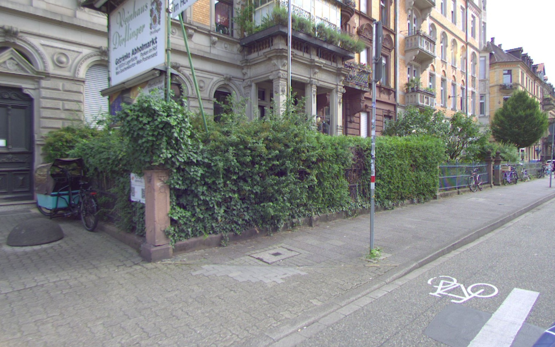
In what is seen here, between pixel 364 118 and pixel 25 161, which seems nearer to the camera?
pixel 25 161

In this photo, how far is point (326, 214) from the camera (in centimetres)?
776

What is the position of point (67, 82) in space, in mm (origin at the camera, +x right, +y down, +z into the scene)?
(-5775, -2402, 9407)

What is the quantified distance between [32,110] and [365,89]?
1476cm

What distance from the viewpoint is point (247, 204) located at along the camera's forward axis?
245 inches

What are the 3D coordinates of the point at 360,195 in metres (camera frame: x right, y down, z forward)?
(2.15, 0.55, 8.91)

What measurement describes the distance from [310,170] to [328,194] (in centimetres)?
82

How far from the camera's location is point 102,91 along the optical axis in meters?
6.99

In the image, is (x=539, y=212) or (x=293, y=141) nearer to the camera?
(x=293, y=141)

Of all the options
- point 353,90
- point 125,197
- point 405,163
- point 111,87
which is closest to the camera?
point 125,197

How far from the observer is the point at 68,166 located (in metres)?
7.47

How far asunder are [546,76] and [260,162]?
8323 cm

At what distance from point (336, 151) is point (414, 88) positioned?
1794 cm

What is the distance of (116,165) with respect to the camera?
19.1 ft

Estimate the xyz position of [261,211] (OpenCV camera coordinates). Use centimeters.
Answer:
(-30, 68, 641)

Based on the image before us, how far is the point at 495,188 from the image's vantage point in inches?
637

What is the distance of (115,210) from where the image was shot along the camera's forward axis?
619 cm

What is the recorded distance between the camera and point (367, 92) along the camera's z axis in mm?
19842

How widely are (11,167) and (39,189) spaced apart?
8.01 feet

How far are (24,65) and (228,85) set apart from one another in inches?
257

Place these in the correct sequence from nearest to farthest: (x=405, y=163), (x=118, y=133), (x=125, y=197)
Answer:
(x=118, y=133), (x=125, y=197), (x=405, y=163)

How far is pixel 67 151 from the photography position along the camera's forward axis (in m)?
7.63

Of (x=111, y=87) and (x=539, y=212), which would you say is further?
(x=539, y=212)
